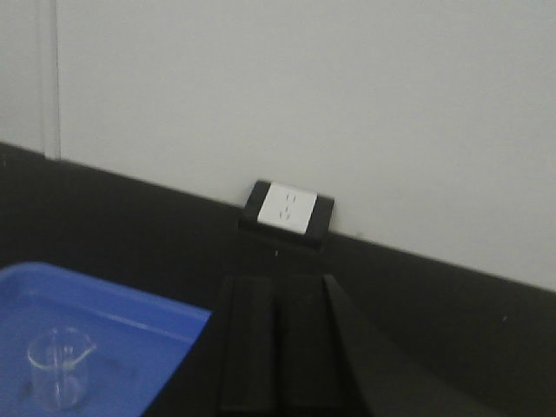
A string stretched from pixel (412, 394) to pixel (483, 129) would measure 69.4cm.
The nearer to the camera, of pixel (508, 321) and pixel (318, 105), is pixel (508, 321).
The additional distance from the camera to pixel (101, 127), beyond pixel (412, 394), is 78.0cm.
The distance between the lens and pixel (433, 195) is 73.0cm.
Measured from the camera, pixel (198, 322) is 48.2cm away.
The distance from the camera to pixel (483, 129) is 67.6cm.
